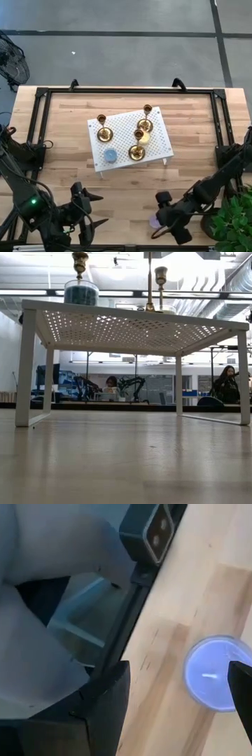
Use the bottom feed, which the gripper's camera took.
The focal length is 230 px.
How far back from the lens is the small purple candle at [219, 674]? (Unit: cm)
15.1

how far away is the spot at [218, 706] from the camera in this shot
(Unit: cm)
14.4

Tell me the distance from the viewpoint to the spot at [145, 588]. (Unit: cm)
23.0

